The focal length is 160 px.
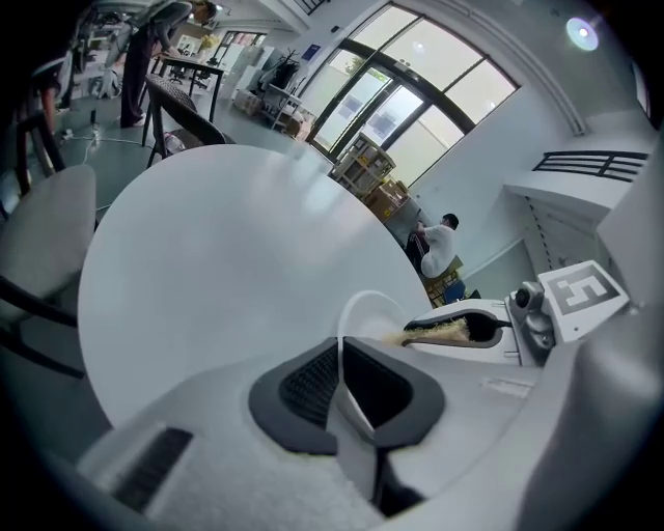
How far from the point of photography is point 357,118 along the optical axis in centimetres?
272.5

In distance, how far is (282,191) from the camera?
0.671ft

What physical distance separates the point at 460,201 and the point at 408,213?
114.5cm

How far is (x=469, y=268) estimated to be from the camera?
296.1cm

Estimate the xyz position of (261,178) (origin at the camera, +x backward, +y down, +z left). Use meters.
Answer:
(-0.186, -0.115, 0.103)

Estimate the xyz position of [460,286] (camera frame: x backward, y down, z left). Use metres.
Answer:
(-2.794, 0.496, -2.559)

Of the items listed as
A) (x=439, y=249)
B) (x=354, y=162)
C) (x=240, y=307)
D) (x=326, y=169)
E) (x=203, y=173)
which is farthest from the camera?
(x=326, y=169)

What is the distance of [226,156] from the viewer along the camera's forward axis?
6.24 inches

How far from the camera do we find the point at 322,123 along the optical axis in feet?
9.848

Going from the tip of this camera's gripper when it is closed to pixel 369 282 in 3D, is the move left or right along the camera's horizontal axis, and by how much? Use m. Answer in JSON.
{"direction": "right", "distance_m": 0.039}

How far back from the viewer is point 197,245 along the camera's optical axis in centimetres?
9.8

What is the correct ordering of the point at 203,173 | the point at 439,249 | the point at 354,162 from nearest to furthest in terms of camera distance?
the point at 203,173
the point at 439,249
the point at 354,162

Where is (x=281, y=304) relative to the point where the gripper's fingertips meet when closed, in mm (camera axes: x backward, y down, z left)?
(-17, -18, 56)

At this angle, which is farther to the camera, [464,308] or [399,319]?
[399,319]

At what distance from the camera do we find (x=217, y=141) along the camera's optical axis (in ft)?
1.344

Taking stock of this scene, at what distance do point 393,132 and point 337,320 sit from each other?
394.2 cm

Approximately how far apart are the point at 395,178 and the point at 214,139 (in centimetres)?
345.0

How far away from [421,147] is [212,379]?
155.84 inches

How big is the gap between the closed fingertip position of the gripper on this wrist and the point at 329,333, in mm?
38

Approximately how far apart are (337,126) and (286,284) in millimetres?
4261

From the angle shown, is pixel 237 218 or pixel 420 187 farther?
pixel 420 187

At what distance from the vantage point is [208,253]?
0.102m

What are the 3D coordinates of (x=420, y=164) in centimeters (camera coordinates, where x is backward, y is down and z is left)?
(-273.8, -206.5, -172.3)

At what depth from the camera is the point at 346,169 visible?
6.644 feet

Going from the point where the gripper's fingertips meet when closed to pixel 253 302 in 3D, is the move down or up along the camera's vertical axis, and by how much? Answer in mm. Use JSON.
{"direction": "up", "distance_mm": 23}

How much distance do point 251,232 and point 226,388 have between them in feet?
0.426

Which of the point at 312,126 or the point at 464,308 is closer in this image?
the point at 464,308
